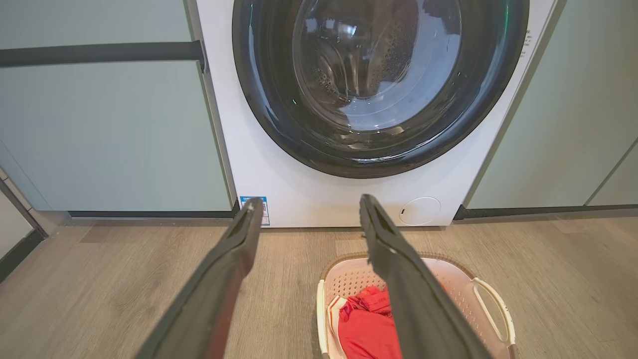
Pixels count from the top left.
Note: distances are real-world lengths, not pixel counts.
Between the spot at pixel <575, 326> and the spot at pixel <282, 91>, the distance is 81.8 centimeters.
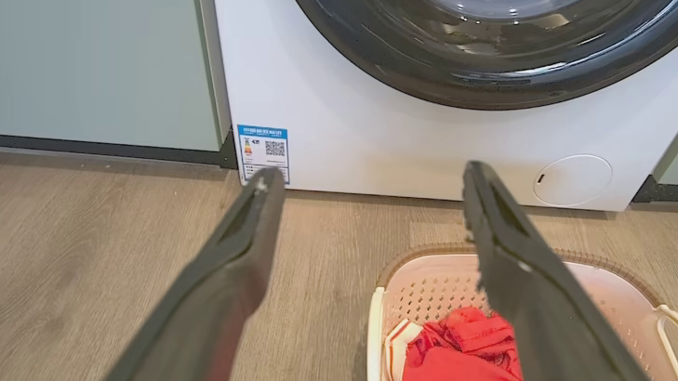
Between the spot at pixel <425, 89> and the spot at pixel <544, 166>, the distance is 24.2 centimeters.
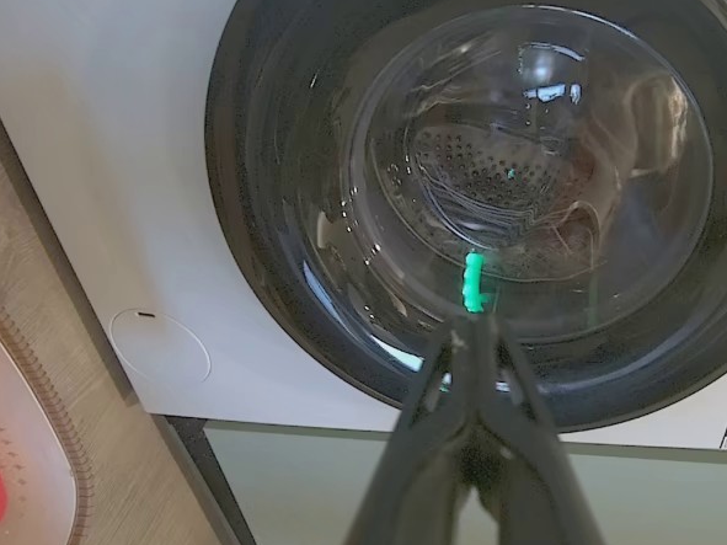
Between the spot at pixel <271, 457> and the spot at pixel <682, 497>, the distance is 49.8 centimeters.
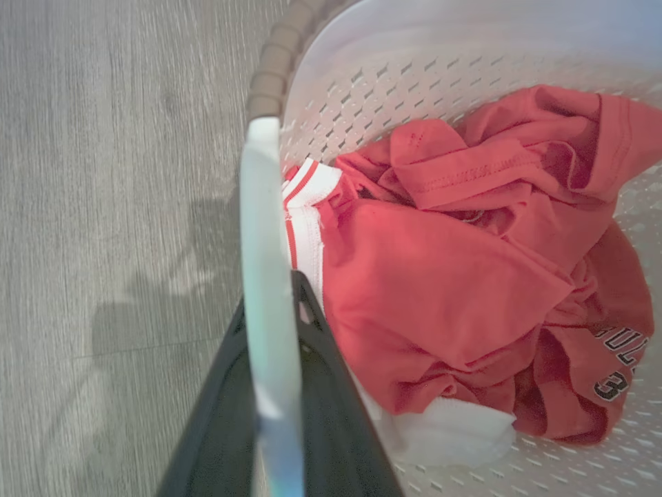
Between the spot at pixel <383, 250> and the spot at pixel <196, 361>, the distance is 15.7 centimeters.
